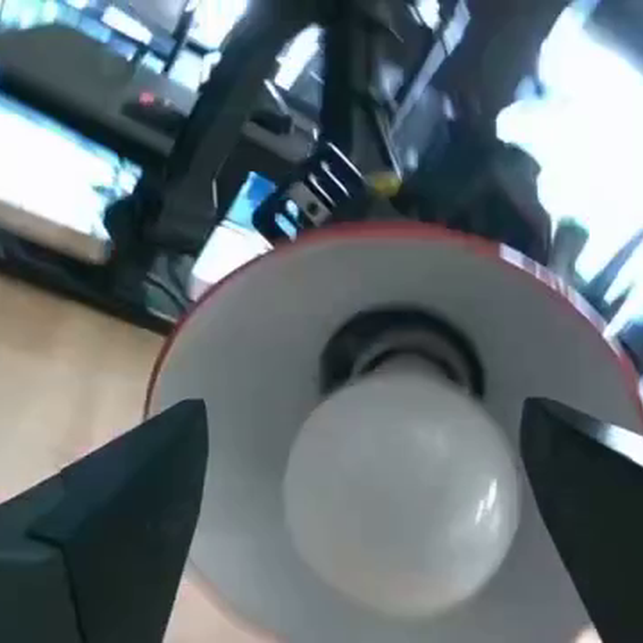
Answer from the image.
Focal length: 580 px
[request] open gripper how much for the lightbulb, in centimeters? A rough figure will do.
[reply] 6cm
